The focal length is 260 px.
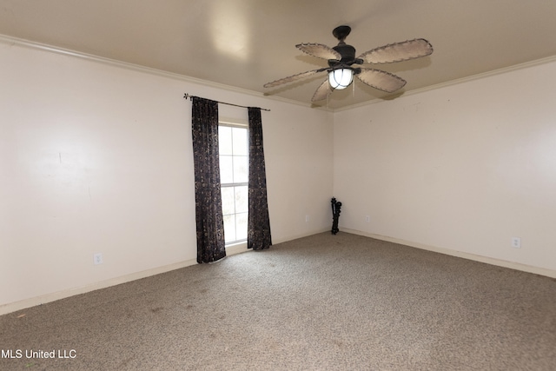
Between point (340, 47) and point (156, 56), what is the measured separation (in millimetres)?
2015

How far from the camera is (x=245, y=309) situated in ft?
8.11

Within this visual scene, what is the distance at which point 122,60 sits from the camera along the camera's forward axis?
9.62 feet

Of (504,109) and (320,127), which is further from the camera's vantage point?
(320,127)

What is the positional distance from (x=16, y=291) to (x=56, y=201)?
0.91m

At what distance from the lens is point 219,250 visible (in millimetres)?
3770

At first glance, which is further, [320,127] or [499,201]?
[320,127]

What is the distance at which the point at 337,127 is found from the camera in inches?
214

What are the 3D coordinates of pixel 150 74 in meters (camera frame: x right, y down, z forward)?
(-1.56, -1.36, 3.20)

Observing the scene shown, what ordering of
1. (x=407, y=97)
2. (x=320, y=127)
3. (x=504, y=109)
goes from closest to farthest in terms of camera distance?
(x=504, y=109), (x=407, y=97), (x=320, y=127)

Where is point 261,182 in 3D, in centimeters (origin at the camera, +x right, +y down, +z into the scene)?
(-26, -6, 421)

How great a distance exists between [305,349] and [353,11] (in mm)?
2600

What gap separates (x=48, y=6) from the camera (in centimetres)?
195

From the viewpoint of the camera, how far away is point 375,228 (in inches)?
191

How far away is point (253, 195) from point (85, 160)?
7.19 ft

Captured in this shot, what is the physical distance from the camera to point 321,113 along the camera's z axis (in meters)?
5.26

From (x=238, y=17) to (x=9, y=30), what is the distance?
2031 millimetres

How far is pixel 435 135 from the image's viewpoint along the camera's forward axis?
4000 mm

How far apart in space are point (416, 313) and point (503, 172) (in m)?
2.37

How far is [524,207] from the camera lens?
3260 mm

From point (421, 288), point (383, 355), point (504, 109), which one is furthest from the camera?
point (504, 109)

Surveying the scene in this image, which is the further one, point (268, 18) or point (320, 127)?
point (320, 127)

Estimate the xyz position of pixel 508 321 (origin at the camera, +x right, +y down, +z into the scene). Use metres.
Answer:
(1.94, 1.15, 2.20)
